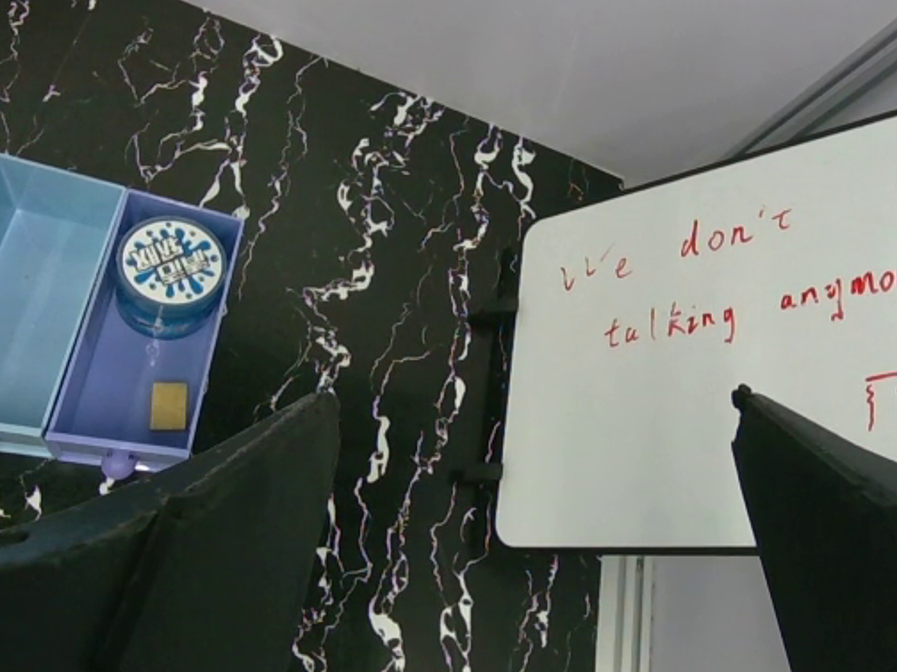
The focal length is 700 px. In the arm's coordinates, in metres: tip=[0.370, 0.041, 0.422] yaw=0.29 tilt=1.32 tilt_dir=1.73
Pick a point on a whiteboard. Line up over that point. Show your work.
Whiteboard: at (894, 273)
Going straight down, the gripper lands at: (279, 564)
Gap right in the picture ≈ 0.314 m
Gap up in the picture ≈ 0.162 m
Picture right, in the arm's axes = (cos(yaw), sin(yaw)) = (cos(0.29), sin(0.29)) = (0.958, 0.286)
Picture up, in the arm's axes = (-sin(yaw), cos(yaw)) = (-0.286, 0.958)
Move = gap right * picture right + gap up * picture up = 0.314 * (0.958, 0.286) + 0.162 * (-0.286, 0.958) = (0.254, 0.245) m
Target = tip + move = (0.370, 0.041) + (0.254, 0.245) = (0.624, 0.286) m
Length of the move = sqrt(0.254^2 + 0.245^2) = 0.353 m
Lined up to begin with (within 0.02 m)? 0.353 >= 0.02, so no
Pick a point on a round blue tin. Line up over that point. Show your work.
Round blue tin: at (168, 261)
Going straight down, the gripper lands at: (279, 564)
Gap right in the picture ≈ -0.103 m
Gap up in the picture ≈ 0.176 m
Picture right, in the arm's axes = (cos(yaw), sin(yaw)) = (cos(0.29), sin(0.29)) = (0.958, 0.286)
Picture up, in the arm's axes = (-sin(yaw), cos(yaw)) = (-0.286, 0.958)
Move = gap right * picture right + gap up * picture up = -0.103 * (0.958, 0.286) + 0.176 * (-0.286, 0.958) = (-0.149, 0.139) m
Target = tip + move = (0.370, 0.041) + (-0.149, 0.139) = (0.221, 0.180) m
Length of the move = sqrt((-0.149)^2 + 0.139^2) = 0.204 m
Lined up to begin with (within 0.02 m)? 0.204 >= 0.02, so no
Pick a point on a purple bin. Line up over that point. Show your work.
Purple bin: at (100, 416)
Going straight down, the gripper lands at: (279, 564)
Gap right in the picture ≈ -0.127 m
Gap up in the picture ≈ 0.088 m
Picture right, in the arm's axes = (cos(yaw), sin(yaw)) = (cos(0.29), sin(0.29)) = (0.958, 0.286)
Picture up, in the arm's axes = (-sin(yaw), cos(yaw)) = (-0.286, 0.958)
Move = gap right * picture right + gap up * picture up = -0.127 * (0.958, 0.286) + 0.088 * (-0.286, 0.958) = (-0.147, 0.048) m
Target = tip + move = (0.370, 0.041) + (-0.147, 0.048) = (0.223, 0.089) m
Length of the move = sqrt((-0.147)^2 + 0.048^2) = 0.155 m
Lined up to begin with (within 0.02 m)? 0.155 >= 0.02, so no
